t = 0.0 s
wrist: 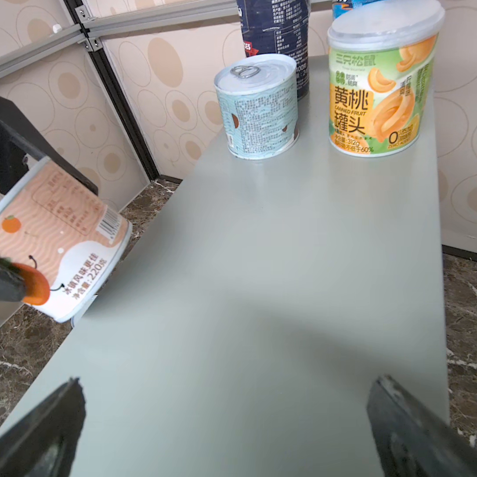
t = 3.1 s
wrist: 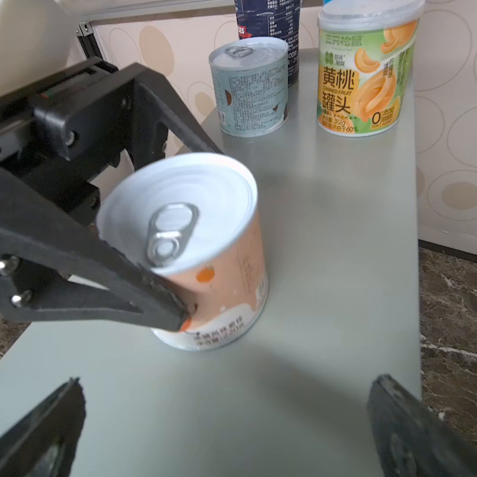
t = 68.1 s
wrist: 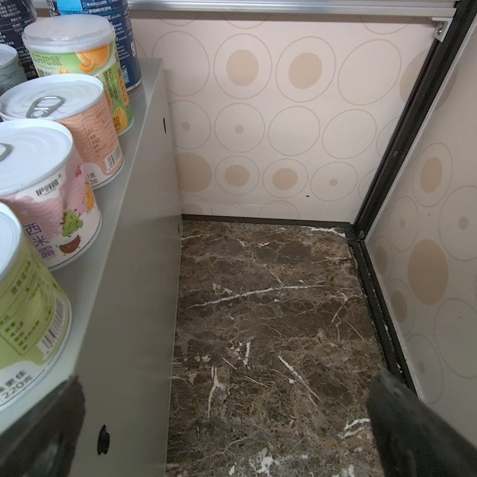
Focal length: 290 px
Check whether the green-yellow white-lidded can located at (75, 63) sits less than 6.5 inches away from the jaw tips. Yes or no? No
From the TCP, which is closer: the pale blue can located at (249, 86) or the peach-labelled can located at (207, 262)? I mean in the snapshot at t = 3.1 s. peach-labelled can
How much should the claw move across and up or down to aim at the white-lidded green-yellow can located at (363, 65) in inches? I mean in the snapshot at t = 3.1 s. 4.2 right and 3.5 up
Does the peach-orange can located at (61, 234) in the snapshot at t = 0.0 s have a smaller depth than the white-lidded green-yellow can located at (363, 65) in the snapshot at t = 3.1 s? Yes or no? Yes
